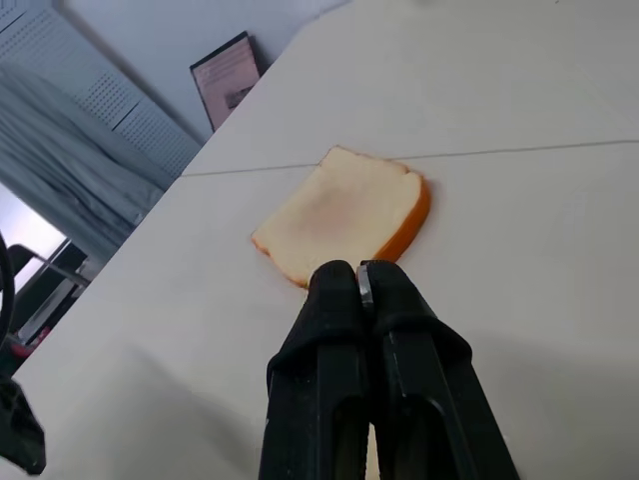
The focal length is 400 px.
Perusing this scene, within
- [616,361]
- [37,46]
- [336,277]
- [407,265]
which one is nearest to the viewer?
[336,277]

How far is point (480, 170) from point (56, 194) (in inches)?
54.05

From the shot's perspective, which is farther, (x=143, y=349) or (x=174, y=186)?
(x=174, y=186)

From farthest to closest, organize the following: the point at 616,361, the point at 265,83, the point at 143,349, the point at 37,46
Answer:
the point at 37,46
the point at 265,83
the point at 143,349
the point at 616,361

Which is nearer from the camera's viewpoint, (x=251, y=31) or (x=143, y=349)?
(x=143, y=349)

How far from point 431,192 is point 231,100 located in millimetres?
926

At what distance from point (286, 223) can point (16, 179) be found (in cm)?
126.0

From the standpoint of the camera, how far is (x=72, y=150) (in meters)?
1.240

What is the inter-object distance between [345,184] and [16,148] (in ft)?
4.315

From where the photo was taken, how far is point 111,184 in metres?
1.290

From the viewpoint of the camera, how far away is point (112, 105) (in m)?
1.352

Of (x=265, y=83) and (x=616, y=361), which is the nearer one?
(x=616, y=361)

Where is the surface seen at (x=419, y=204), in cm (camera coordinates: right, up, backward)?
(6.0, 2.2, -22.5)

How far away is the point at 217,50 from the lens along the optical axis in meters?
0.993

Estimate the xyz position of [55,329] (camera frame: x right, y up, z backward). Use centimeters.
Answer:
(-35.9, -12.0, -54.5)

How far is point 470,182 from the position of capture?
0.741ft

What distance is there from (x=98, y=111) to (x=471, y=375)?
1543 millimetres

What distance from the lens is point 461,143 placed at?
0.251 meters

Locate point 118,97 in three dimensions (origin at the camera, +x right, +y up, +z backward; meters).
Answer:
(-0.683, 0.505, -1.366)

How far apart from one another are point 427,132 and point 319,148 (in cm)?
12.0

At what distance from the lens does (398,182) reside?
0.804 ft

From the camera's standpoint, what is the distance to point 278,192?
0.369 m

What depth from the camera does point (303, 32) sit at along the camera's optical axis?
2.423 feet
